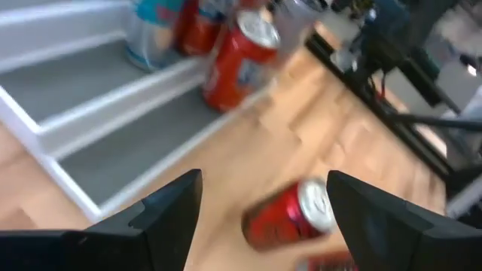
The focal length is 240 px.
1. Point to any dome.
This photo doesn't show any dome.
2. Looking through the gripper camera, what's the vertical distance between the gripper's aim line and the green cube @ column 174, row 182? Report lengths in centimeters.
I can't see the green cube here.
3. If the jaws kept going straight ahead, would they pass within 5 centimetres of the red can @ column 290, row 214? Answer yes or no.
no
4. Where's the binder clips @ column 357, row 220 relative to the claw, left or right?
I don't see any binder clips in this image.
